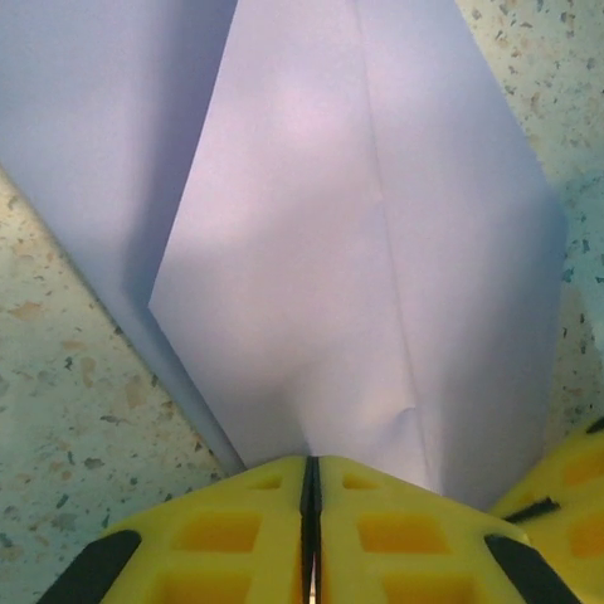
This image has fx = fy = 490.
(1) Aligning with the paper near (352, 301). Lateral correction? Vertical correction? Tell me briefly.
Solution: Approximately 0.8 cm right and 2.9 cm up.
(2) Along the approach axis only, how far from the fingertips to the paper near (352, 301)? Tell me briefly.
Solution: 1.9 cm ahead.
